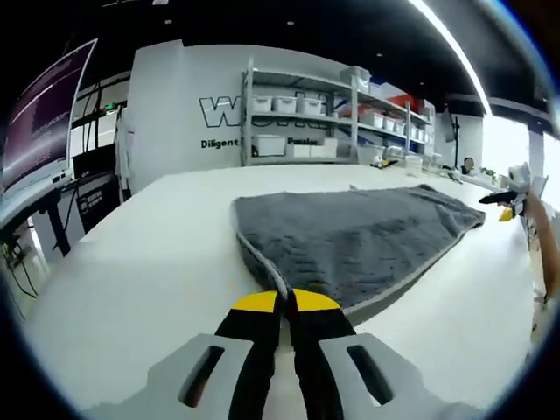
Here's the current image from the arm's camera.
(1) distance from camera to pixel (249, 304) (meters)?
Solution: Approximately 0.093 m
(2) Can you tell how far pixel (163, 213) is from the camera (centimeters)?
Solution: Approximately 33.3 cm
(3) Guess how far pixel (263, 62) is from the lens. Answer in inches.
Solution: Approximately 86.9 in
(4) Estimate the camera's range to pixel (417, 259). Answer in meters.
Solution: Approximately 0.179 m
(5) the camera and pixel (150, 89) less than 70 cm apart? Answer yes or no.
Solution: No
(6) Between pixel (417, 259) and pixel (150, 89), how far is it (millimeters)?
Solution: Approximately 3035 mm
